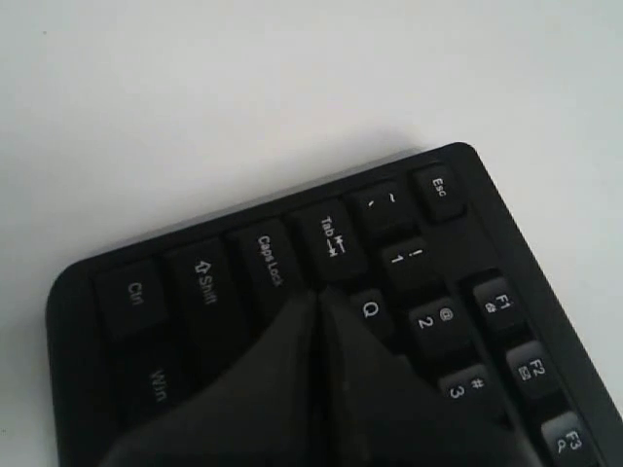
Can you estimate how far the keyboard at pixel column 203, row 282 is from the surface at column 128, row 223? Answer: 4.0 centimetres
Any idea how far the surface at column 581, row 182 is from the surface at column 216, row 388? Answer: 15.9 centimetres
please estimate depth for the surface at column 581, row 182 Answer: 17.6 centimetres
